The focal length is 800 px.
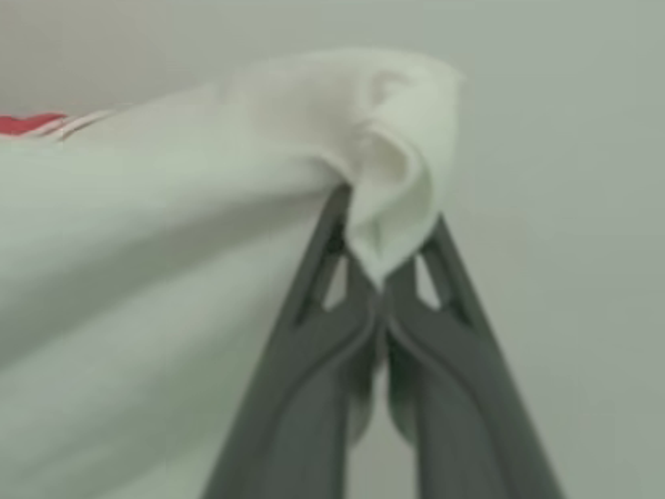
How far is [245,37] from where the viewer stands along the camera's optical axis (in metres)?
0.25

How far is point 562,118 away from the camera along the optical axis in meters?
0.24

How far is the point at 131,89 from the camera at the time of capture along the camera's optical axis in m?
0.26

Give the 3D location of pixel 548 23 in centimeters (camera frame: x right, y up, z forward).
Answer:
(6.5, 6.8, 22.9)

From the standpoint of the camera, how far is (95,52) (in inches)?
10.21

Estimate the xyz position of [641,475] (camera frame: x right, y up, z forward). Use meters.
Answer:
(0.112, -0.081, 0.289)

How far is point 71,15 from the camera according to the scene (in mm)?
256

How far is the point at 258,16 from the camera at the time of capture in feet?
0.80

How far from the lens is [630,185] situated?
0.24m

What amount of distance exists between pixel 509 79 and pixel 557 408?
0.12 m

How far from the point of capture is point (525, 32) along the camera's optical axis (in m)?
0.23

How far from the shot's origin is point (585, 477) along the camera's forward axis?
0.29 meters

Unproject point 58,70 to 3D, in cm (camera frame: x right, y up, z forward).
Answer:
(-9.2, 6.1, 26.4)
